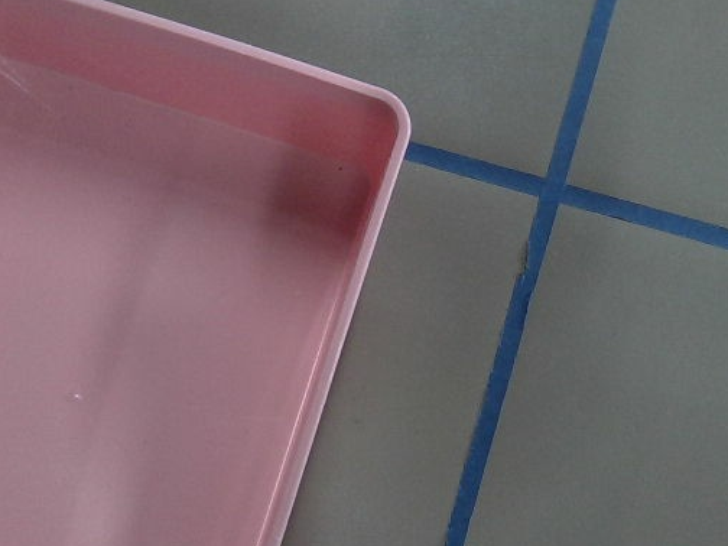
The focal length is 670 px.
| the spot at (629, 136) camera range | 345 mm |
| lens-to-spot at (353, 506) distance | 340 mm |
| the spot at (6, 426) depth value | 338 mm |
